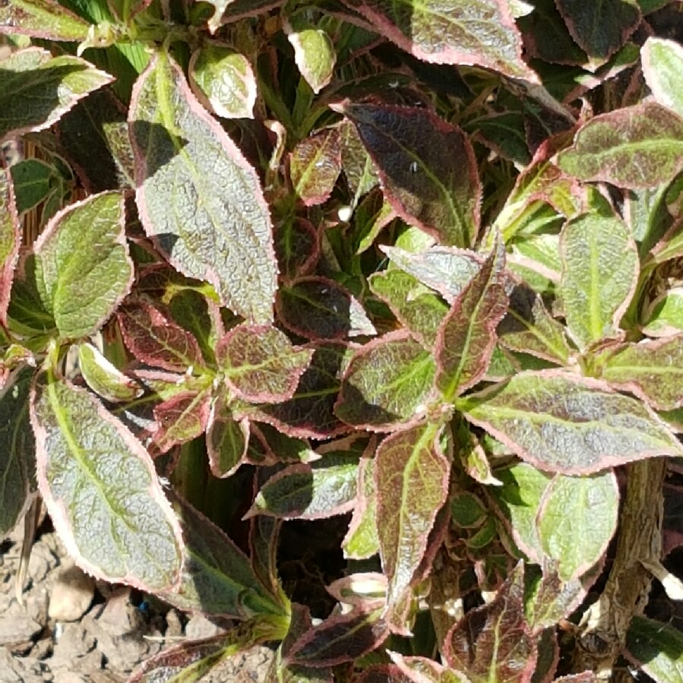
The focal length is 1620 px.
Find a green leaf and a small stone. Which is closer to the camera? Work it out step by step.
Green leaf: pixel (207, 196), depth ≈ 29.5 cm
Small stone: pixel (71, 595), depth ≈ 39.0 cm
Compare the depths: 29.5 < 39.0
Closer: green leaf
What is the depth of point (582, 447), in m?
0.29
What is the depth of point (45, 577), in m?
0.40
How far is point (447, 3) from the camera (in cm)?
29.4
